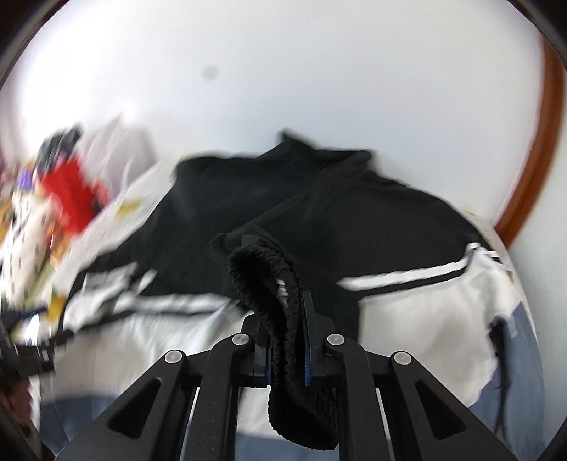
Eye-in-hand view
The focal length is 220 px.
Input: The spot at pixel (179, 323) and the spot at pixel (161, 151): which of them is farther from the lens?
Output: The farther one is the spot at pixel (161, 151).
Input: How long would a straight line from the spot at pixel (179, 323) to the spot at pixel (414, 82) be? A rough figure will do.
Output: I get 21 in.
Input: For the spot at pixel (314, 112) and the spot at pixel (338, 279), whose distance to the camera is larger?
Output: The farther one is the spot at pixel (314, 112).
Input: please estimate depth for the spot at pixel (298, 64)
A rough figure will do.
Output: Looks like 13 in.
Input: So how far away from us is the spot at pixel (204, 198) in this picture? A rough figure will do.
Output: It's 13 in away.
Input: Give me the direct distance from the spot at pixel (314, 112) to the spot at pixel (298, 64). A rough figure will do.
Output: 4 in
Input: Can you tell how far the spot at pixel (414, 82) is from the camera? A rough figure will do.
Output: The spot at pixel (414, 82) sits about 11 in away.
